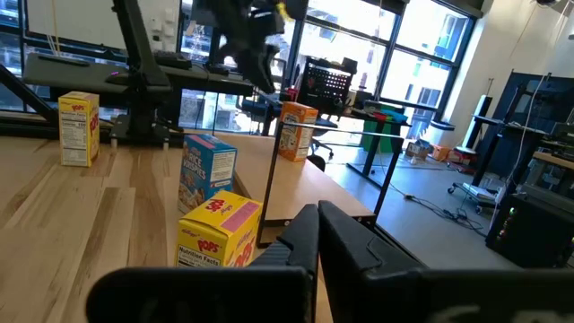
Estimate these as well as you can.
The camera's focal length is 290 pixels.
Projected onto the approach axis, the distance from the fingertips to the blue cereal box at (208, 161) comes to 273 millimeters.
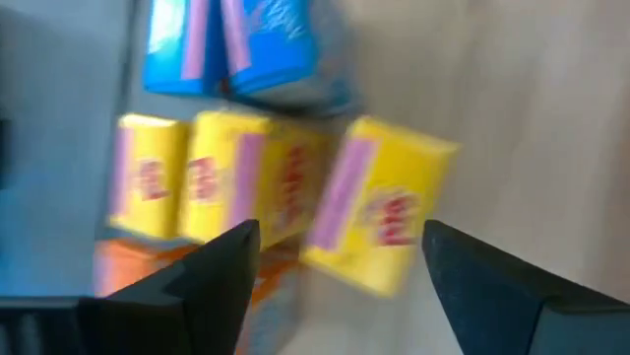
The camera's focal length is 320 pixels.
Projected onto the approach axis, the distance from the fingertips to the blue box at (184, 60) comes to 82 millimeters.
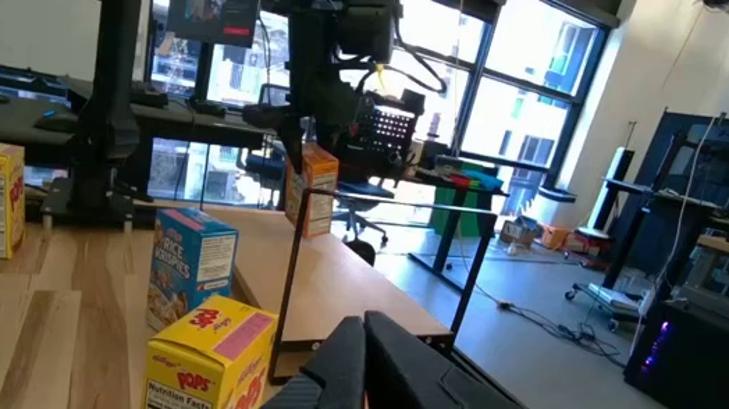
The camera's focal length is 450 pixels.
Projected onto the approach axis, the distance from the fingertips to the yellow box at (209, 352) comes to 93 millimeters.
